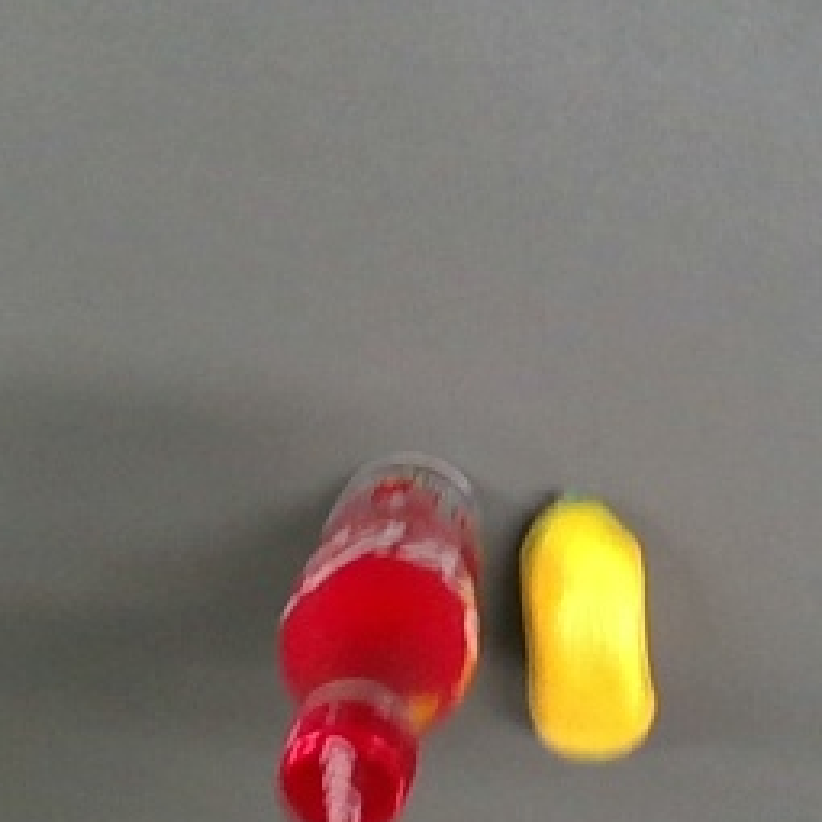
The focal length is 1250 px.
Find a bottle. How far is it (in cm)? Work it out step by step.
Position in the image: (381, 614)
Edges: (282, 649), (475, 649)
Size in pixels = 475 − 282 = 193 px
True size ≈ 4.8 cm
Distance = focal length × true size / size in pixels = 1250 × 4.8 / 193 = 31.1 cm
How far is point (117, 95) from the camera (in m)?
0.373
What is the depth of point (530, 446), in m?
0.407
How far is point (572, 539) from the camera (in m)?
0.382
